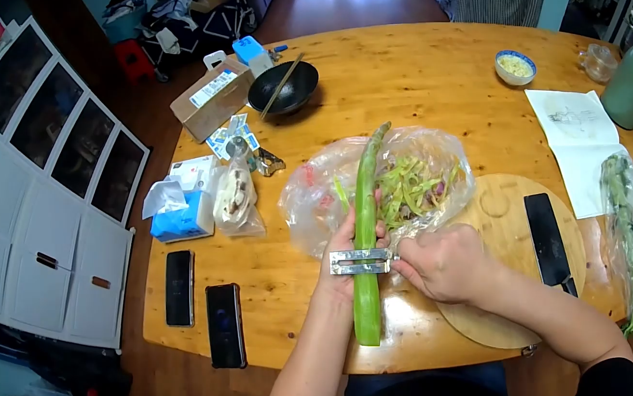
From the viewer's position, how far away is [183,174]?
64.6 centimetres

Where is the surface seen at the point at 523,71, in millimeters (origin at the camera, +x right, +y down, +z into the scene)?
(509, -328, 565)

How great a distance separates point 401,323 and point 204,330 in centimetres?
38.2

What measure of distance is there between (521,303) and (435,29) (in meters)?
0.822

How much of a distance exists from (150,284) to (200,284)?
0.155 m

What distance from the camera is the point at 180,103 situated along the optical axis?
72.1cm

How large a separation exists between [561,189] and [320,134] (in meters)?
0.545

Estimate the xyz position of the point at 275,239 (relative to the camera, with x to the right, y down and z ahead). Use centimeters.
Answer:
(-8.3, 8.2, 58.1)

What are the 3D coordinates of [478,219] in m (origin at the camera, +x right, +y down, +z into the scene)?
(0.288, 0.039, 0.476)

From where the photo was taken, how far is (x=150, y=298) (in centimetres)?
58.6

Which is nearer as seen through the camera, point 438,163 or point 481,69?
point 438,163

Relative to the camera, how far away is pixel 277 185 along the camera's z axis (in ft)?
2.084

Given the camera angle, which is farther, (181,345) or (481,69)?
(481,69)

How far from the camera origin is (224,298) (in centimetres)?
53.5

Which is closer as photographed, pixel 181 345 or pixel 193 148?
pixel 181 345

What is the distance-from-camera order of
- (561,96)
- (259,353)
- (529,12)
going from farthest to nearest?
(529,12)
(561,96)
(259,353)

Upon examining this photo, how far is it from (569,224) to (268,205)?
0.613 meters

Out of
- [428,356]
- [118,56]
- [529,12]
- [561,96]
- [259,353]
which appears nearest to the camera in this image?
[428,356]

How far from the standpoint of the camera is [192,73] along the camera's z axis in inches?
81.29

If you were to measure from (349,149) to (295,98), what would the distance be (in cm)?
22.9

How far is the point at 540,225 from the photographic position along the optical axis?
42.6 cm

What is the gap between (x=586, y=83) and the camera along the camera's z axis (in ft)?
1.843

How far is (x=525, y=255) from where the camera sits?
42.3 centimetres
